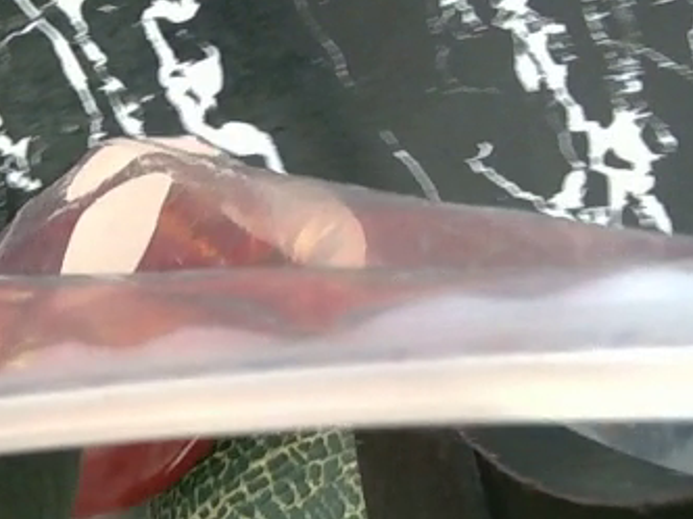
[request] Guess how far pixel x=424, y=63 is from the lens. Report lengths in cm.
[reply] 33.3 centimeters.
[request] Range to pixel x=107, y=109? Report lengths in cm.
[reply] 28.9 centimeters.
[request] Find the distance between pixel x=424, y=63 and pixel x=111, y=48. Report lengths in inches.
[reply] 5.0 inches.
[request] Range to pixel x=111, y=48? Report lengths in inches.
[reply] 11.4 inches.
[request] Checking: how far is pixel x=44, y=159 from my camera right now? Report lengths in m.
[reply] 0.281 meters.
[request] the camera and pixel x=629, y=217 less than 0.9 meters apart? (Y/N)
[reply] Y.
